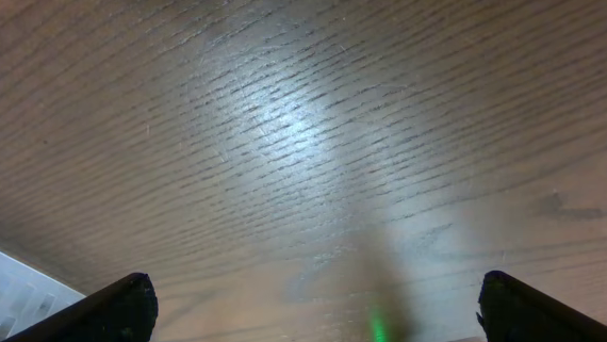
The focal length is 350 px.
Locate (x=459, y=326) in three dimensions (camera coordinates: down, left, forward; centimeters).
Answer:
(12.8, -12.8, 27.9)

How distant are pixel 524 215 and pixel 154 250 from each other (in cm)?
21.7

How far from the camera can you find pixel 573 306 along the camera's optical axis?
0.258 m

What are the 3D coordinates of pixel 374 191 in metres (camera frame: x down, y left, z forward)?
(0.010, -0.037, 0.178)

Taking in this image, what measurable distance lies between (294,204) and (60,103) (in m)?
0.114

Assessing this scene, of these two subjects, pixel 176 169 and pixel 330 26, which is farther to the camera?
pixel 176 169

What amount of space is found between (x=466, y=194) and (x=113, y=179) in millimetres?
181

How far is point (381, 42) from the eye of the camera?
127 mm

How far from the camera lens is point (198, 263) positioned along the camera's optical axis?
220mm

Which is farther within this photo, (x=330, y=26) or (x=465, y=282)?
(x=465, y=282)

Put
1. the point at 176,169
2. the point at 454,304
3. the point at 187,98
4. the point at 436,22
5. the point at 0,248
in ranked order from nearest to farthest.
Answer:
the point at 436,22 → the point at 187,98 → the point at 176,169 → the point at 0,248 → the point at 454,304

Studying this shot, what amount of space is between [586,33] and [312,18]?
0.101m

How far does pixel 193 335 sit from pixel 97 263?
109 millimetres

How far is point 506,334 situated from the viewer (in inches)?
3.14

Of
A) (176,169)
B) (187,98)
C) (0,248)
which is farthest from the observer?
(0,248)

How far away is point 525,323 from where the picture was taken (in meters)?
0.072

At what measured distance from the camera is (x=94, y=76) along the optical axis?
0.450 feet

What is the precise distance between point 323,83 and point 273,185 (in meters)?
0.061

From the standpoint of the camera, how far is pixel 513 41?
127 mm

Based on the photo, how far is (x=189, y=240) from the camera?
20.4 centimetres

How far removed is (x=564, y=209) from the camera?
0.612ft

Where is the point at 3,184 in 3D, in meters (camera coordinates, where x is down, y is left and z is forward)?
(0.007, 0.151, 0.176)

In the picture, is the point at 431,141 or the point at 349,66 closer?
the point at 349,66
